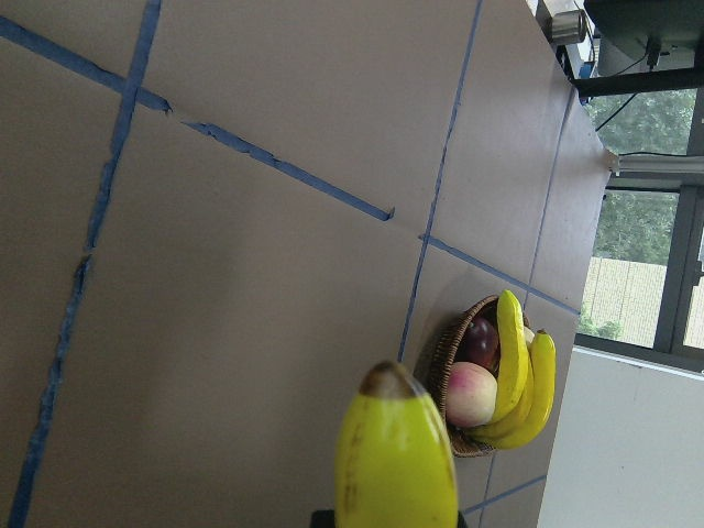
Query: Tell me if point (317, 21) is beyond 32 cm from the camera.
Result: Yes.
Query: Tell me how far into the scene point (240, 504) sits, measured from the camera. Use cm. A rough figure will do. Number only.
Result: 45
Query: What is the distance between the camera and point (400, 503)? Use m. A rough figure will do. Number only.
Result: 0.14
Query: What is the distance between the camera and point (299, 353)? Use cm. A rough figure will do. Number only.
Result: 48
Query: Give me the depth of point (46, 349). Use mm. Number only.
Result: 304
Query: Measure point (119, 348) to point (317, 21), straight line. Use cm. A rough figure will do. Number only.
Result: 31
